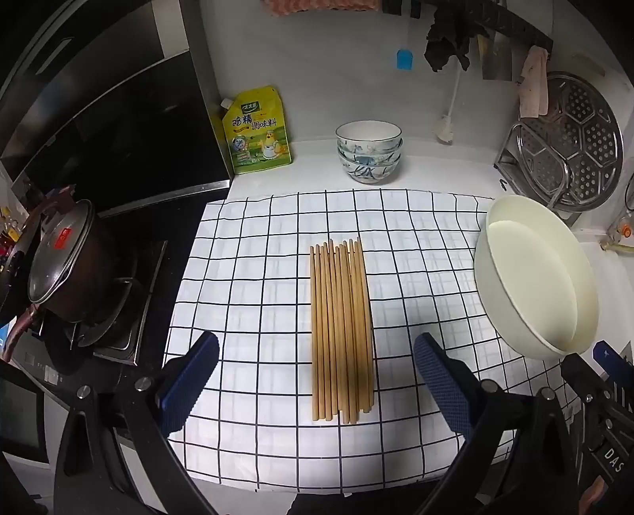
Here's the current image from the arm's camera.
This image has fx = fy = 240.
Hey, which is nearer the camera, the surface at (x=449, y=161) or the surface at (x=439, y=422)? surface at (x=439, y=422)
What's the straight distance from the surface at (x=334, y=87) over to the surface at (x=439, y=422)? Answer in cm. Digits only. 57.0
How far away does the surface at (x=187, y=120) sit from the point where this was shot? Answer in cm. Digits only. 33.5
Distance, the surface at (x=292, y=354) to the surface at (x=187, y=120)? Answer in cm. Digits only. 42.5
Please tell me the depth of the surface at (x=166, y=156) as seen from the camera. Answer in cm. Digits only. 39.0
